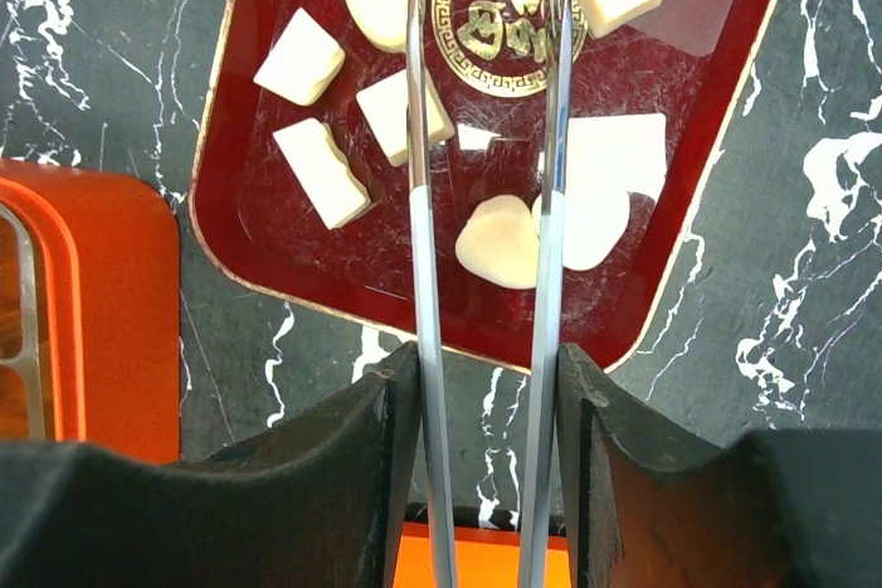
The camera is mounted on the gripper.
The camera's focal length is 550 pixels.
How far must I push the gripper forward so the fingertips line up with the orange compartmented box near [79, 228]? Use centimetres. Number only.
3.6
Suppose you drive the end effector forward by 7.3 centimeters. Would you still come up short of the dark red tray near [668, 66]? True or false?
true
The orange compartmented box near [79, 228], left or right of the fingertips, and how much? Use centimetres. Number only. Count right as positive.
-12.1
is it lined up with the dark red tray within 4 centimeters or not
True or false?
false
